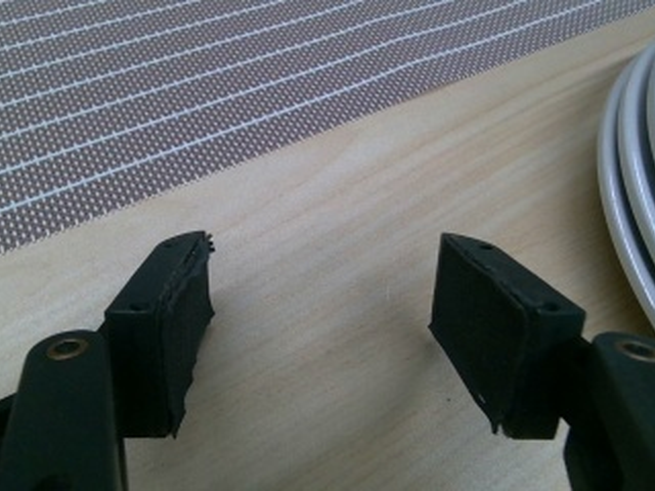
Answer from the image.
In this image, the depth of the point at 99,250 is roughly 0.11 m.
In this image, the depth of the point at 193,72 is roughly 0.15 m.
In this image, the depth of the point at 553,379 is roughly 0.07 m.
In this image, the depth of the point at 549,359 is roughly 0.07 m.
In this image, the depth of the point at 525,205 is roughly 0.14 m.
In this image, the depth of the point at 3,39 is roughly 0.14 m.
